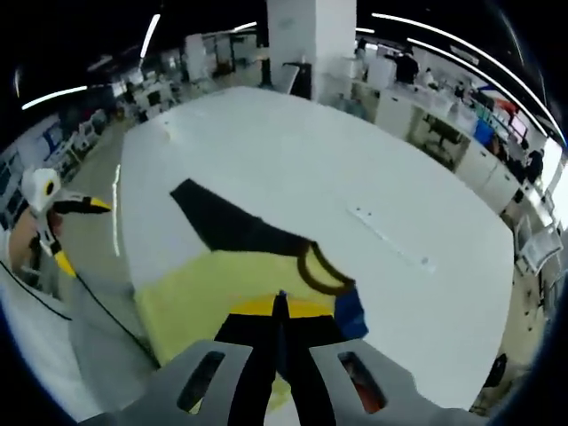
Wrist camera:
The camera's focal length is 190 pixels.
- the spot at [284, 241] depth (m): 0.420
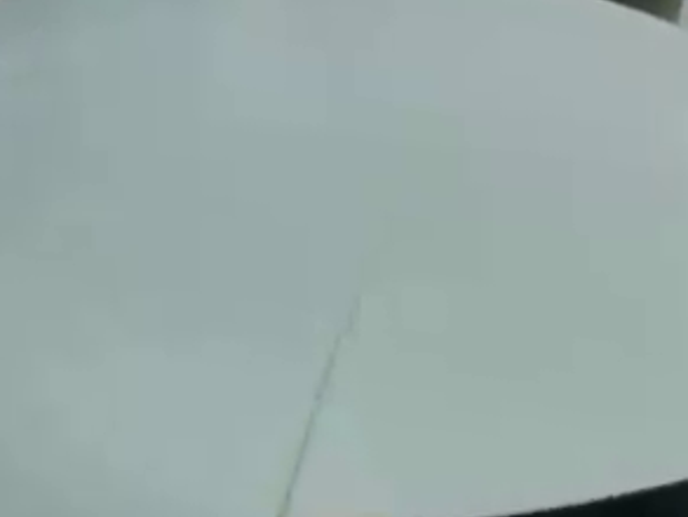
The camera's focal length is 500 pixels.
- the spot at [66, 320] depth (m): 0.168
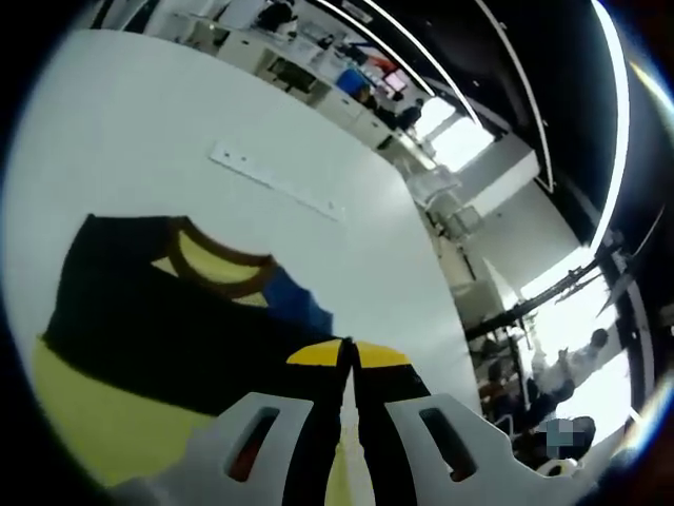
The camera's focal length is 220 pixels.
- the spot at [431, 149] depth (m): 4.034
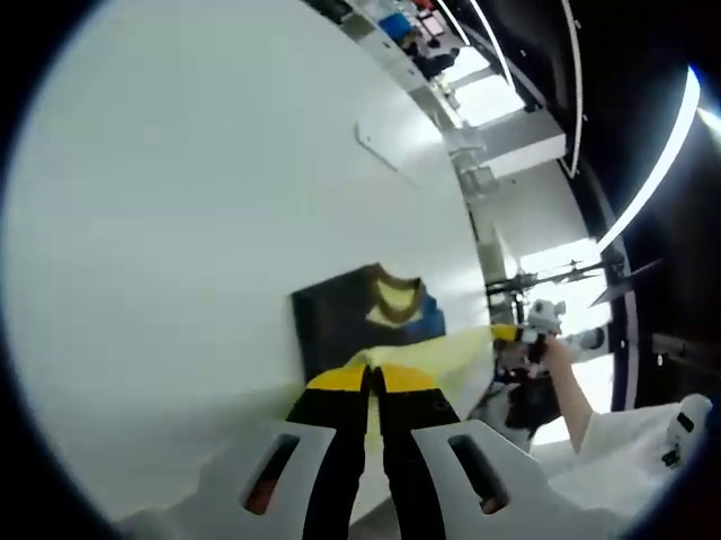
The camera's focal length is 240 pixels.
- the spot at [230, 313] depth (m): 0.156
